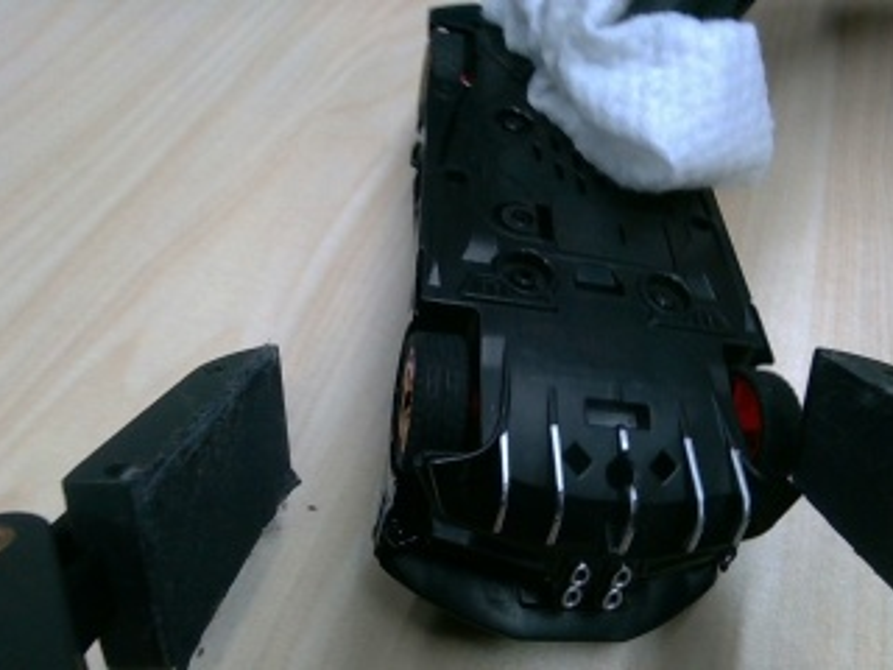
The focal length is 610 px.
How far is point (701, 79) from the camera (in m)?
0.111
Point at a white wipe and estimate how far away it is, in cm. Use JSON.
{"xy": [646, 85], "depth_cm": 11.2}
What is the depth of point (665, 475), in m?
0.080
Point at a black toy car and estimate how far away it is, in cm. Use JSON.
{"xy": [593, 431], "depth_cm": 8.0}
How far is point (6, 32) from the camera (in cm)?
21.0
